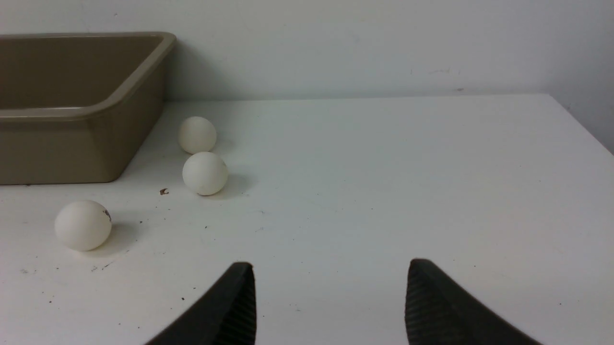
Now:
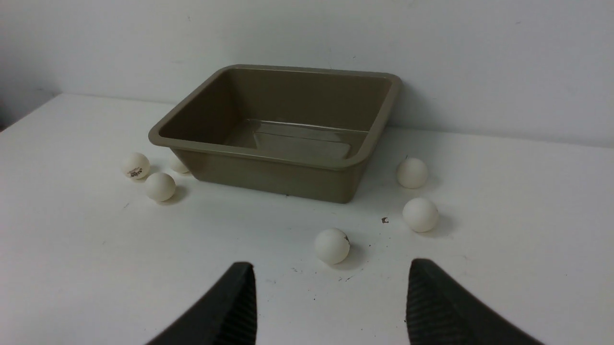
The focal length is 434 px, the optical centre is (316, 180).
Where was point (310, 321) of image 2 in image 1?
[41, 332]
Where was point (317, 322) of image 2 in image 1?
[53, 331]
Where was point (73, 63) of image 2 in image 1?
out of view
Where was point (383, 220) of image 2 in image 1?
[162, 192]
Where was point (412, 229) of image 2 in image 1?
[197, 192]
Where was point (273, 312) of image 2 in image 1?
out of view
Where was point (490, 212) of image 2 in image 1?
[289, 164]
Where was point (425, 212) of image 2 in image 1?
[210, 168]
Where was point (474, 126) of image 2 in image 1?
[268, 90]
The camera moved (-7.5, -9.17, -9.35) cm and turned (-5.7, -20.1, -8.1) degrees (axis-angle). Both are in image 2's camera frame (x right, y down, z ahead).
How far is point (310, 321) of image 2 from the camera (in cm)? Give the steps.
In image 1: (41, 332)
Lens distortion: small
Without the rotation = (41, 332) rotated by (5.7, 20.1, 8.1) degrees = (213, 244)
Shift in x = 213 − 310 = -97 px
Pixels from centre = 213 − 316 = -103 px
Depth = (focal length × move right − pixels from centre × move ahead) / shift = (434 × (-7.5) − (-103) × (-9.35)) / (-97) = (-3255 − 963.05) / (-97) = -4218.05 / (-97) = 43.5 cm
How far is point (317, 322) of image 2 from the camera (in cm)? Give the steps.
In image 1: (53, 331)
Lens distortion: small
Without the rotation = (53, 331) rotated by (5.7, 20.1, 8.1) degrees = (222, 245)
Shift in x = 222 − 317 = -95 px
Pixels from centre = 222 − 316 = -94 px
Depth = (focal length × move right − pixels from centre × move ahead) / shift = (434 × (-7.5) − (-94) × (-9.35)) / (-95) = (-3255 − 878.9) / (-95) = -4133.9 / (-95) = 43.5 cm
